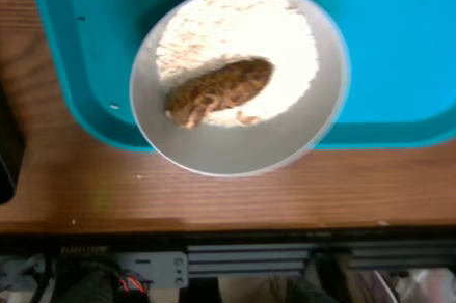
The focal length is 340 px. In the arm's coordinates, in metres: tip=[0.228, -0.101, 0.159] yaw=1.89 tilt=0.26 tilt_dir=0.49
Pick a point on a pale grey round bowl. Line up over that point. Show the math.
Pale grey round bowl: at (220, 152)
Spot straight below the gripper: (188, 65)
Error right in the image ≈ 0.021 m
Error up in the image ≈ -0.057 m
Image right, in the arm's axes = (cos(yaw), sin(yaw)) = (cos(1.89), sin(1.89)) = (-0.314, 0.949)
Image up, in the arm's axes = (-sin(yaw), cos(yaw)) = (-0.949, -0.314)
Move = error right * image right + error up * image up = 0.021 * (-0.314, 0.949) + (-0.057) * (-0.949, -0.314) = (0.047, 0.038) m
Goal = tip + move = (0.228, -0.101) + (0.047, 0.038) = (0.275, -0.063) m
Length of the move = sqrt(0.047^2 + 0.038^2) = 0.060 m
Already lined up (within 0.02 m)? 0.060 >= 0.02, so no
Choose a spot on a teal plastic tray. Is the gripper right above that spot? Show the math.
Teal plastic tray: at (437, 33)
Spot straight below the gripper: (188, 65)
Error right in the image ≈ 0.161 m
Error up in the image ≈ 0.014 m
Image right, in the arm's axes = (cos(yaw), sin(yaw)) = (cos(1.89), sin(1.89)) = (-0.314, 0.949)
Image up, in the arm's axes = (-sin(yaw), cos(yaw)) = (-0.949, -0.314)
Move = error right * image right + error up * image up = 0.161 * (-0.314, 0.949) + 0.014 * (-0.949, -0.314) = (-0.064, 0.148) m
Goal = tip + move = (0.228, -0.101) + (-0.064, 0.148) = (0.164, 0.047) m
Length of the move = sqrt((-0.064)^2 + 0.148^2) = 0.161 m
Lined up (within 0.02 m)? 0.161 >= 0.02, so no
